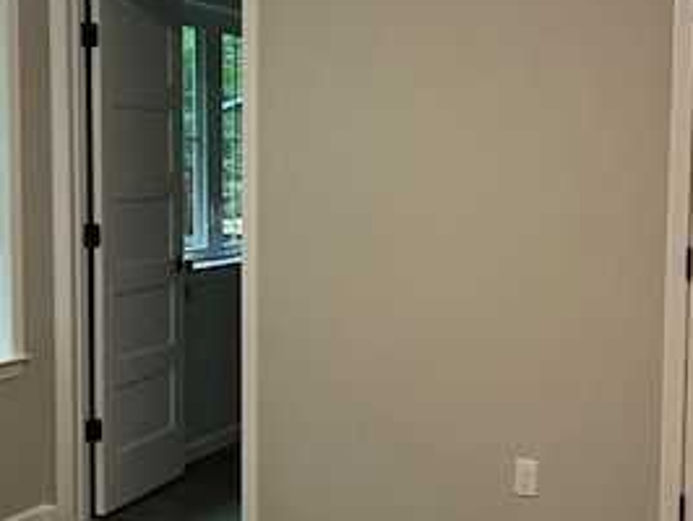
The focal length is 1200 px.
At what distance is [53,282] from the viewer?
4.39 metres

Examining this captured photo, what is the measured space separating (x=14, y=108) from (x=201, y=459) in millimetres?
2055

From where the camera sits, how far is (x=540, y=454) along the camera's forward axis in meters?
3.75

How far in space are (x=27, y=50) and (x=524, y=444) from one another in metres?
2.19

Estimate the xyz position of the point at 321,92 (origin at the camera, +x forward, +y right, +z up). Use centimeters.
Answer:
(394, -8, 55)

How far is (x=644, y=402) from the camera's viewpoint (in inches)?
143

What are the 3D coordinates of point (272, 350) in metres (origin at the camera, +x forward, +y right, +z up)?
(4.07, -0.25, -0.31)

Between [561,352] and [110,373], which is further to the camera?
[110,373]

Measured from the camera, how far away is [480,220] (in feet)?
12.4

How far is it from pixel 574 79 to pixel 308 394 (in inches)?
53.0

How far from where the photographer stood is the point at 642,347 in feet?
11.8

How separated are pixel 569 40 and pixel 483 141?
1.30 feet

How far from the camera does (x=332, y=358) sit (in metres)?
4.00

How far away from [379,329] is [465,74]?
2.83 ft

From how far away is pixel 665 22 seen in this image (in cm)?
352

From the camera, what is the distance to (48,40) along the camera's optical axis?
14.1ft

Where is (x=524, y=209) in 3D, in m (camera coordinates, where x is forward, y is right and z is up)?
(3.72, 0.55, 0.16)

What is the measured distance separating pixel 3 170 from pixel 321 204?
44.6 inches

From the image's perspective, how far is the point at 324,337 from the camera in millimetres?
4002

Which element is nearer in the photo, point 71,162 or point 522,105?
point 522,105
